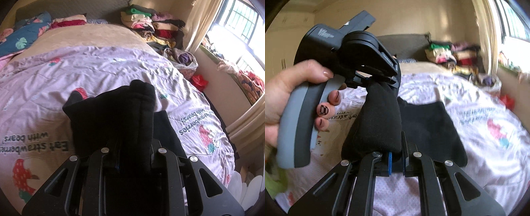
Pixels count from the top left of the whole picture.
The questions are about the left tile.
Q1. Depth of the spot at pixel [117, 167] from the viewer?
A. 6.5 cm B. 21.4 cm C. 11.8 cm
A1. A

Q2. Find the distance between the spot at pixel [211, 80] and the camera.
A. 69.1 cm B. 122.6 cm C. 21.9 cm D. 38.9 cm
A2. B

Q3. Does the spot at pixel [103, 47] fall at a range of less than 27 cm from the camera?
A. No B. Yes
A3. A

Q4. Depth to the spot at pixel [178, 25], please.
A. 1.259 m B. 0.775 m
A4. A

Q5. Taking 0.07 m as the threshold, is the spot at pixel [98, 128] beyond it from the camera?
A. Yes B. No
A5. A

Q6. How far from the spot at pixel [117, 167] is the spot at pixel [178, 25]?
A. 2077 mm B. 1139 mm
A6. A

